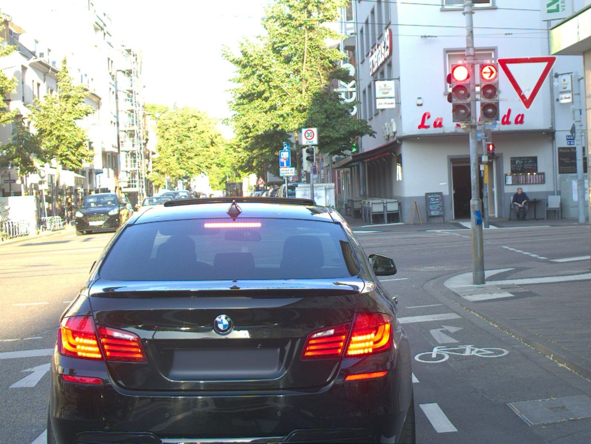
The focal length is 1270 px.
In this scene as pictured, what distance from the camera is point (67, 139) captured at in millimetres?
65856

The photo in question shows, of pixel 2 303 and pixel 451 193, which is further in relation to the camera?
pixel 451 193

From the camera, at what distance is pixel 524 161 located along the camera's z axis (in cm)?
4686

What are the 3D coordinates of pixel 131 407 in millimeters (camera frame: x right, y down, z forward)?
(-735, 823, 5689)

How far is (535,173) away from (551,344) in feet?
119

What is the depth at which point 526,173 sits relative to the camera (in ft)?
154

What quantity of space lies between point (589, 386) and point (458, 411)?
1176 mm

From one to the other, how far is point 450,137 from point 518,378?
37.5 m

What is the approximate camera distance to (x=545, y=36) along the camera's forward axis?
153ft

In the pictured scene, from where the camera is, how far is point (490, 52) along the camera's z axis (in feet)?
155

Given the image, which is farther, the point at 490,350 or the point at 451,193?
the point at 451,193

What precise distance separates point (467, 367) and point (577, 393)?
1781 mm

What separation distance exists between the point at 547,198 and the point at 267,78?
12.0 meters

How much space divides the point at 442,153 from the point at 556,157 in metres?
4.23

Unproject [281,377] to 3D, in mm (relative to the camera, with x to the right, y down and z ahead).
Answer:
(-63, 696, 5729)

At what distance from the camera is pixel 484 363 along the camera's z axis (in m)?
10.6

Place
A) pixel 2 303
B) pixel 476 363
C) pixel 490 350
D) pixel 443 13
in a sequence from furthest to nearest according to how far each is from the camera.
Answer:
pixel 443 13
pixel 2 303
pixel 490 350
pixel 476 363

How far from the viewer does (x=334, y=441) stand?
561 cm

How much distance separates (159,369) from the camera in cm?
566

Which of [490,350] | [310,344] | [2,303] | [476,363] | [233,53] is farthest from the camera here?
[233,53]

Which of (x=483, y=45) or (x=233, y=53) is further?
(x=233, y=53)

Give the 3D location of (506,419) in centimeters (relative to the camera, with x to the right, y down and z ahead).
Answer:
(138, 128, 828)

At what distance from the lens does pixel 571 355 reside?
10441mm
